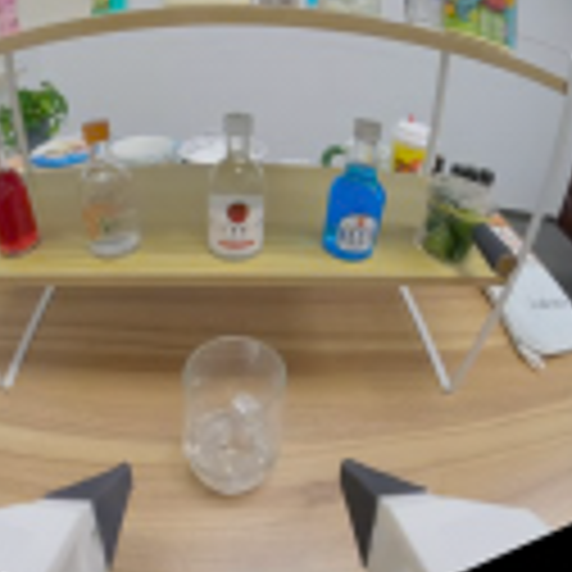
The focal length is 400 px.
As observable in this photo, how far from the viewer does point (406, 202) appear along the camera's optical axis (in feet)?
1.251

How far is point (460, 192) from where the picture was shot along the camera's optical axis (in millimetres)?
263

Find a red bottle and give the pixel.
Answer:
[6, 202]

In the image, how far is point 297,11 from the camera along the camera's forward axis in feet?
0.536

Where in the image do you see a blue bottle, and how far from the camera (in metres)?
[356, 206], 0.262 metres

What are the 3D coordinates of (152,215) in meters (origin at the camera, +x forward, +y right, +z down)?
(0.318, -0.112, -0.060)

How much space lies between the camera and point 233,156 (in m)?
0.241

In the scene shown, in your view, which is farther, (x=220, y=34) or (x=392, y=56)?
(x=392, y=56)

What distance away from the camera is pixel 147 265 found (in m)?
0.264

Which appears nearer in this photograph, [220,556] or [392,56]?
[220,556]

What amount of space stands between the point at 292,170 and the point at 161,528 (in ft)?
1.207

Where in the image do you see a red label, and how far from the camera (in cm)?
(238, 202), 24.6 cm

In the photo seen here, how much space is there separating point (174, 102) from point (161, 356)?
180.3cm

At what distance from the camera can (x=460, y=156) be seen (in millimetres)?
2198

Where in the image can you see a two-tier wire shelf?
[206,256]

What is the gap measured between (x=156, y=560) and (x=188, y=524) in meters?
0.042

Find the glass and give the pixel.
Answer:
(233, 415)

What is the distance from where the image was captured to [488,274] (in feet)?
0.975

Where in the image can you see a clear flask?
(111, 206)

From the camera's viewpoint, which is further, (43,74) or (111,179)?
(43,74)

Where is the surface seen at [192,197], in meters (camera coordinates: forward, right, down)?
(0.348, -0.083, -0.081)

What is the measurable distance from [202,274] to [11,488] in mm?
262

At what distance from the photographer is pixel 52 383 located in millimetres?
352
